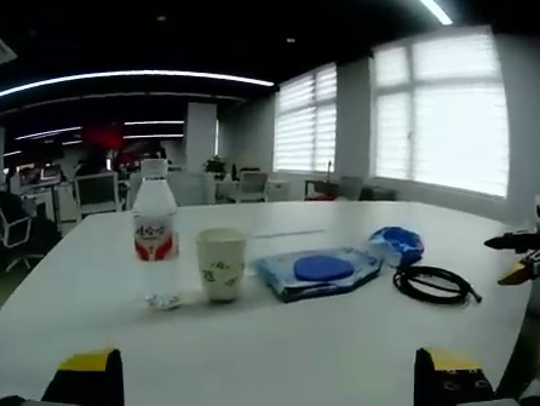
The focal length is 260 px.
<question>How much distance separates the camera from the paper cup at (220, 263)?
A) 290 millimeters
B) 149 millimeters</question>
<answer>A) 290 millimeters</answer>
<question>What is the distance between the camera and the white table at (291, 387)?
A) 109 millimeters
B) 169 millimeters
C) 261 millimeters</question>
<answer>B) 169 millimeters</answer>
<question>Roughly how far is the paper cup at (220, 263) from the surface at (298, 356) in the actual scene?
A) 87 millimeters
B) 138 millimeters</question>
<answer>B) 138 millimeters</answer>
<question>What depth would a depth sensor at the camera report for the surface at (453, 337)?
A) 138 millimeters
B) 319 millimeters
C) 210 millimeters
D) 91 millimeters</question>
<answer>C) 210 millimeters</answer>
